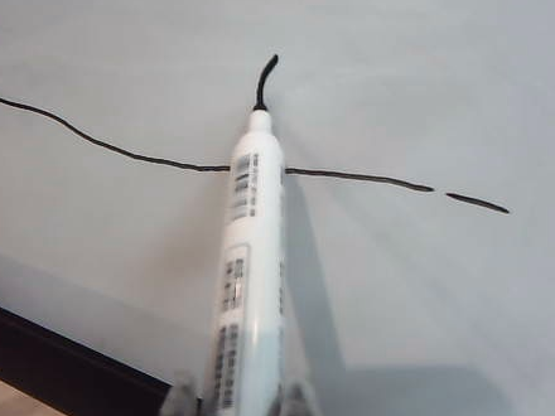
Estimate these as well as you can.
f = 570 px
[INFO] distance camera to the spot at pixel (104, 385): 35 centimeters
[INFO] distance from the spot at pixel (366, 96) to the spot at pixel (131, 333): 20 centimeters
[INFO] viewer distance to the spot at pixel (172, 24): 19 centimeters
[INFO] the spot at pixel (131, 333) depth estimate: 31 centimeters
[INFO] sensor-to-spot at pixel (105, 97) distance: 22 centimeters
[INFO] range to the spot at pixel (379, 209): 19 centimeters
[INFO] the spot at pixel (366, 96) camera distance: 17 centimeters
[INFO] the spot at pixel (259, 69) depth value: 18 centimeters
